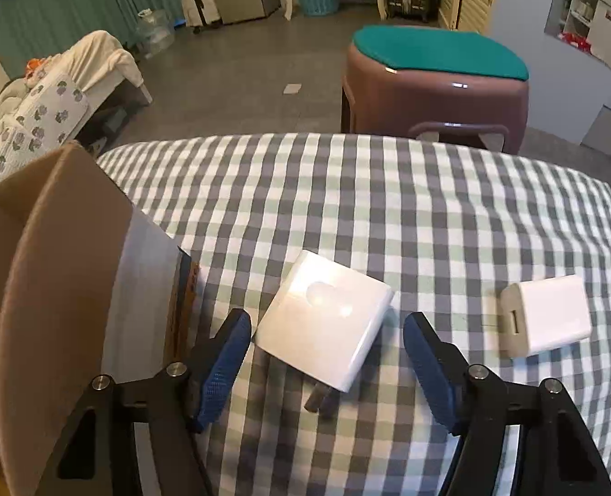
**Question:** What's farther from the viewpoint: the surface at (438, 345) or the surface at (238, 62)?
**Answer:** The surface at (238, 62)

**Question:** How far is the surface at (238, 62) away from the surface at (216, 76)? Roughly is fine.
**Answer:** 16 centimeters

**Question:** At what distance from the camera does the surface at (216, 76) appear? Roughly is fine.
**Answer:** 128 centimeters

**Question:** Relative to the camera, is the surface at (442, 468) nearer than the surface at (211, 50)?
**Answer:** Yes

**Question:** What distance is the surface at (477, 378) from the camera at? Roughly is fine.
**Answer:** 6 centimeters

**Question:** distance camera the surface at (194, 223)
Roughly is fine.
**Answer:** 18 centimeters

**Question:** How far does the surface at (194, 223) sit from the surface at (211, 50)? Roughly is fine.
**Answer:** 198 centimeters

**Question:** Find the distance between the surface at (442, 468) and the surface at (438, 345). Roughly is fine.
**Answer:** 8 centimeters

